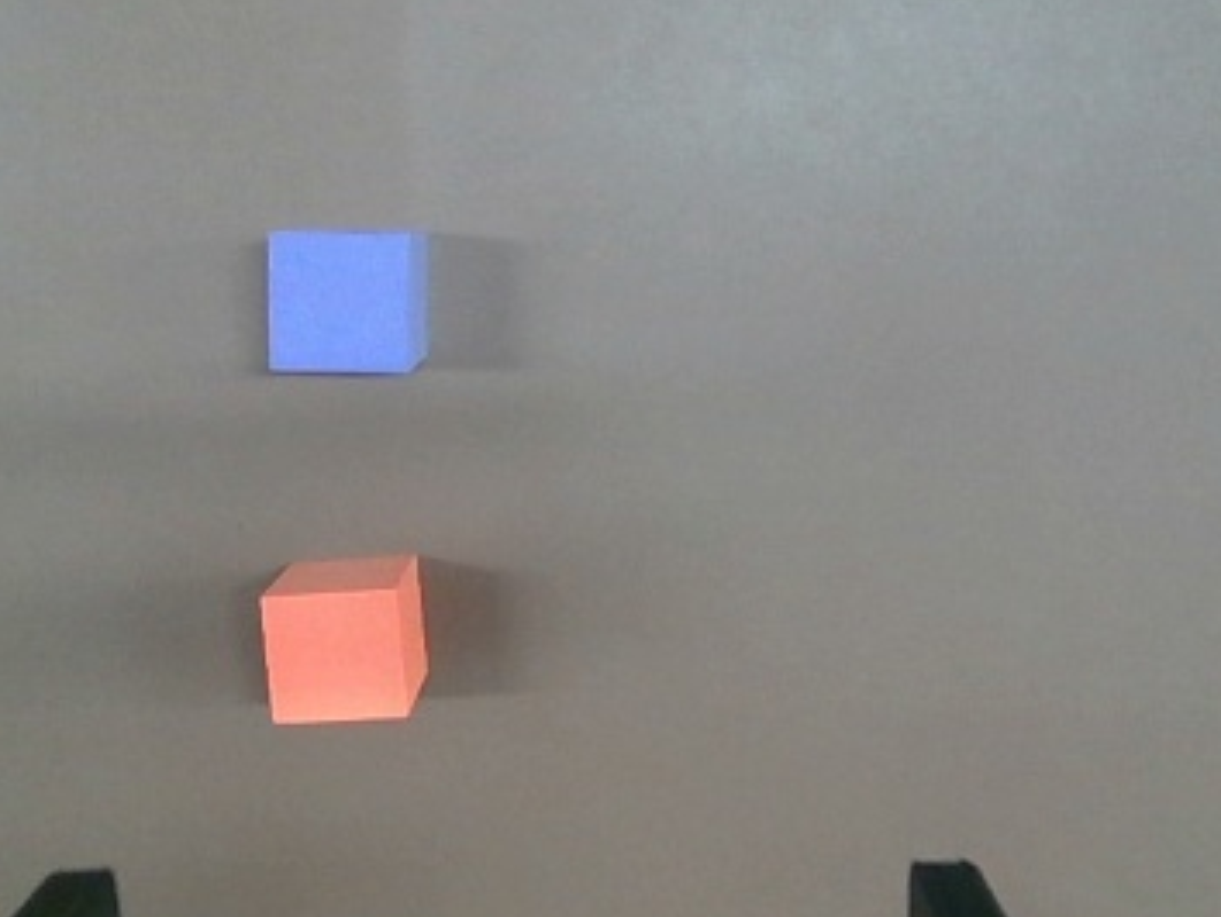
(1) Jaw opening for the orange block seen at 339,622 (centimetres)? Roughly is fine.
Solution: 7
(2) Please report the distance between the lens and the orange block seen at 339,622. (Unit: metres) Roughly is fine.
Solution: 0.60
